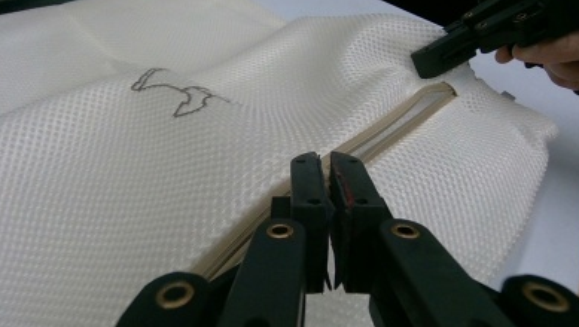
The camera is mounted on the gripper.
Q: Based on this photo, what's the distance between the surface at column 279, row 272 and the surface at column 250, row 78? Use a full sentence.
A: A straight line from the surface at column 279, row 272 to the surface at column 250, row 78 would be 24.8cm long.
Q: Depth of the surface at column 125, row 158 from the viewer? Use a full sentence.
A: The range from the camera to the surface at column 125, row 158 is 19.8cm.
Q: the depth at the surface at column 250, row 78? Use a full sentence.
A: The surface at column 250, row 78 has a depth from the camera of 28.6cm.
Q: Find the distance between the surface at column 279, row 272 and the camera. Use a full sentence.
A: The camera's distance to the surface at column 279, row 272 comes out to 6.0cm.
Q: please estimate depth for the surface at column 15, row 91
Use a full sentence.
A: The surface at column 15, row 91 has a depth from the camera of 26.0cm.
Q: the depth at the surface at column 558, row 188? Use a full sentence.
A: The z-distance from the camera to the surface at column 558, row 188 is 27.8cm.
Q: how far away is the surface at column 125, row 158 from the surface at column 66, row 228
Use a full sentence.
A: The surface at column 125, row 158 lies at a distance from the surface at column 66, row 228 of about 4.9cm.
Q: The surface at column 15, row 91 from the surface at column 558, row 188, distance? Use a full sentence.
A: A string stretched from the surface at column 15, row 91 to the surface at column 558, row 188 would measure 46.4cm.
